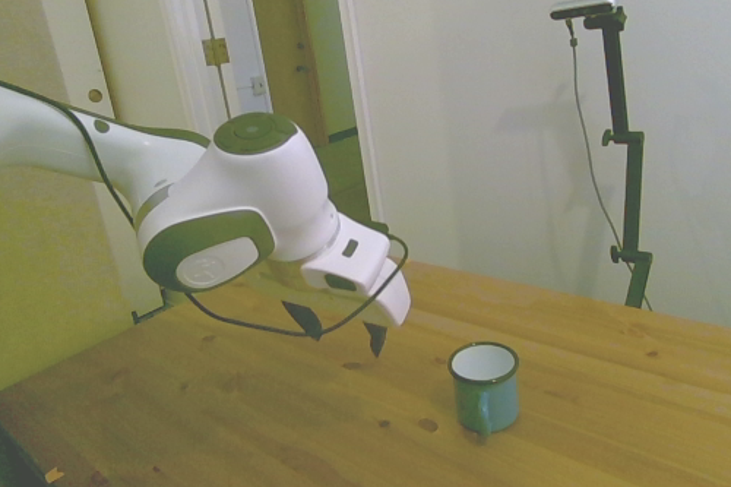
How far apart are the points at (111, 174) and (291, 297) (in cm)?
23.5
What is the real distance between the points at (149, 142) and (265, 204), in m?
0.144
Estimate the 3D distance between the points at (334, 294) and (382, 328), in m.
0.092
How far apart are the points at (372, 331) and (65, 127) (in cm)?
37.5
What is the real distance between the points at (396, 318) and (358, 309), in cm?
4.6
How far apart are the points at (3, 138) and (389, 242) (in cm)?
34.0
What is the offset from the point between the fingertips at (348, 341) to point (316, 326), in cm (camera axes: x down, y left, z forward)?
-1.9, 4.0, -0.1
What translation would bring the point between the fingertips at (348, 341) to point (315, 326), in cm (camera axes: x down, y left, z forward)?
-2.0, 4.2, -0.5
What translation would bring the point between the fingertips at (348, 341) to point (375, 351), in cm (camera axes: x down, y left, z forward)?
0.3, -3.5, -3.3
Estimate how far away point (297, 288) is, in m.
0.639
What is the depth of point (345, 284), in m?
0.563
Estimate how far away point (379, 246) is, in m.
0.576
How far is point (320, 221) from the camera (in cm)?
54.7
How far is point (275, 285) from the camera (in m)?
0.654
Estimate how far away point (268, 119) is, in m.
0.506
